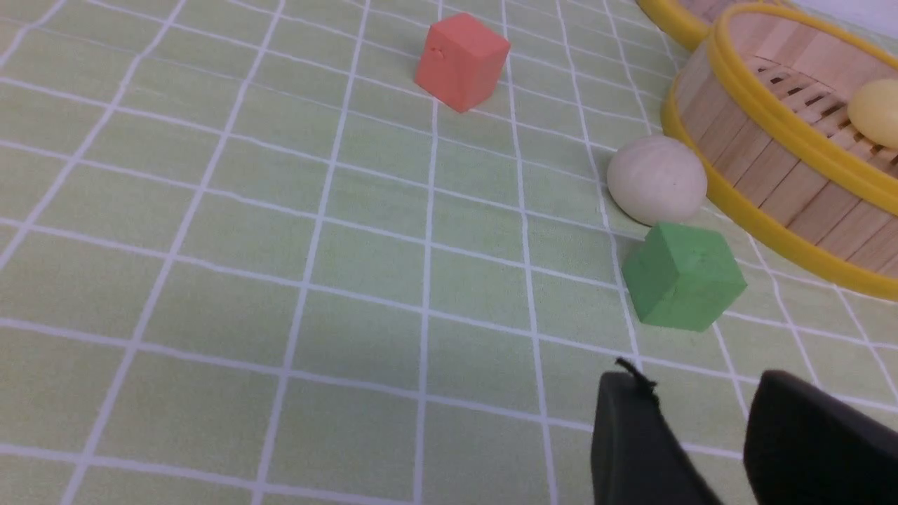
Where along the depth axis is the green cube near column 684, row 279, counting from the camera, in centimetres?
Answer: 27.4 centimetres.
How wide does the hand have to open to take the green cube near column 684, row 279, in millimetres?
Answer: 55 millimetres.
